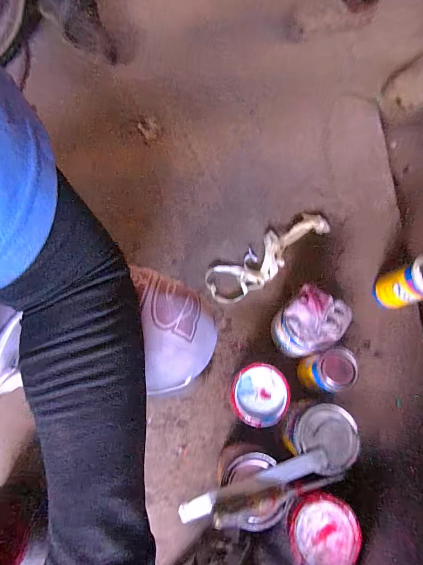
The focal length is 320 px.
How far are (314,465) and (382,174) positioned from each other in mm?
672

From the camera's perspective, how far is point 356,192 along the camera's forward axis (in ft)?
2.68

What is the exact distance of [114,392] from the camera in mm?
236

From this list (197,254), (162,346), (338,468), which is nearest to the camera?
(162,346)

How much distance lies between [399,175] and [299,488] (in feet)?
3.30

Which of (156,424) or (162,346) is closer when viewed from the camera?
(162,346)

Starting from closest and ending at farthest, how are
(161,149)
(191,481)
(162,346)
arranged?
(162,346) → (191,481) → (161,149)

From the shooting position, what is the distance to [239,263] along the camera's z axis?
0.74 meters

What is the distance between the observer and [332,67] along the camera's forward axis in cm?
96.0

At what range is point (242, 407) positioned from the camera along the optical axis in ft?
1.79

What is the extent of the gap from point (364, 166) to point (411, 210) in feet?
1.29

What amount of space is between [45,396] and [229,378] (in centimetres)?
49.0

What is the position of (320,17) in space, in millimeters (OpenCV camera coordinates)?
(300, -735, 944)

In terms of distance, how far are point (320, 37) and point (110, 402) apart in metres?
1.15

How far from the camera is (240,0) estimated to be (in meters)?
1.22

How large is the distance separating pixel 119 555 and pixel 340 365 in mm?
474

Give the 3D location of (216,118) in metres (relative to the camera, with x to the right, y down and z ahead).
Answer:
(0.009, -0.435, 0.883)

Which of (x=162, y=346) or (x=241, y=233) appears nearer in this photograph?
(x=162, y=346)

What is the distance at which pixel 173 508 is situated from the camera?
58.2 cm

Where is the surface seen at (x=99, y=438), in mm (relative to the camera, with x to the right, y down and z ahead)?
(-78, 108, 216)

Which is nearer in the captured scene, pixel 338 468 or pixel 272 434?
pixel 338 468

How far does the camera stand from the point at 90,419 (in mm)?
221

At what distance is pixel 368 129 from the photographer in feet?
2.77
